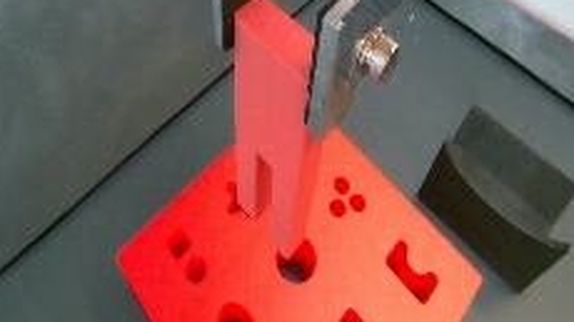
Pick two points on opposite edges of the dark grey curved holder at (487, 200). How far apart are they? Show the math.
Real size ~ 11.1 cm
Opposite edges: (464, 237), (540, 158)
Size in pixels = sqrt((540 - 464)**2 + (237 - 158)**2) = 110 px
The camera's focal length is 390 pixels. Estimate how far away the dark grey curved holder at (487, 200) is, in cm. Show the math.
Depth = focal length * real size / size in pixels = 390 * 11.1 / 110 = 39.4 cm
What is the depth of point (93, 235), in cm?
40.1
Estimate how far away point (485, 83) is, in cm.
50.6
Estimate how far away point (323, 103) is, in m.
0.130
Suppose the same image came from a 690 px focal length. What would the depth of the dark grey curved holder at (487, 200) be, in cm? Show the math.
Depth = focal length * real size / size in pixels = 690 * 11.1 / 110 = 69.6 cm
